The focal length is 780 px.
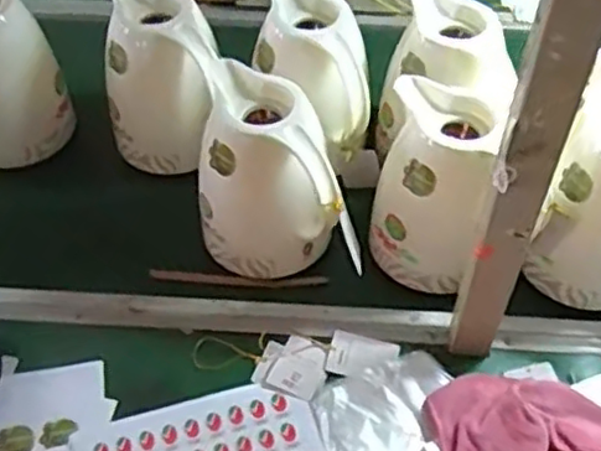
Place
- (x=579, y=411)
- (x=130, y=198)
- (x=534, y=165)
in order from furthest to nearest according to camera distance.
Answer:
(x=130, y=198)
(x=579, y=411)
(x=534, y=165)

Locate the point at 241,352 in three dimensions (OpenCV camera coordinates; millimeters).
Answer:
(-64, 136, 831)

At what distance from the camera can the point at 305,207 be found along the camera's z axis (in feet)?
2.75

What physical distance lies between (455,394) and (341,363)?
122 mm

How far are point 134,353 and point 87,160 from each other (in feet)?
1.03

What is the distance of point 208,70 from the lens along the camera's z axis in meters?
0.86

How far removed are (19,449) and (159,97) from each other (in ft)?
1.39

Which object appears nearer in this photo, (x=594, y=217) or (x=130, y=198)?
(x=594, y=217)

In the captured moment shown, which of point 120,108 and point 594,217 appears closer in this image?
point 594,217

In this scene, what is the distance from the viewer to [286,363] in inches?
32.53

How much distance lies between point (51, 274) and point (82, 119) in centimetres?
21.1

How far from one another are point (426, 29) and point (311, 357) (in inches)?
15.55

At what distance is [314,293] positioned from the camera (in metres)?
0.91

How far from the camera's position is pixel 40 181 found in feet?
3.30

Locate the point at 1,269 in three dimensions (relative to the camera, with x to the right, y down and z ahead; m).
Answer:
(-0.390, 0.058, 1.013)

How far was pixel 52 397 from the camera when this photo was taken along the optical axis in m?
0.79

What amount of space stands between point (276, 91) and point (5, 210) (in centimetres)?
40.3

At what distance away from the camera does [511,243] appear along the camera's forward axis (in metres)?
0.69

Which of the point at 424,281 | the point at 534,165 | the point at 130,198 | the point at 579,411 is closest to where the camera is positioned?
the point at 534,165

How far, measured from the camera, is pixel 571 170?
0.80m

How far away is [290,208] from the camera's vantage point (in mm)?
836

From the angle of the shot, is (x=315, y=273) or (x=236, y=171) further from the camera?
(x=315, y=273)

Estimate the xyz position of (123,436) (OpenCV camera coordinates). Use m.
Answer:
(-0.176, 0.210, 0.769)
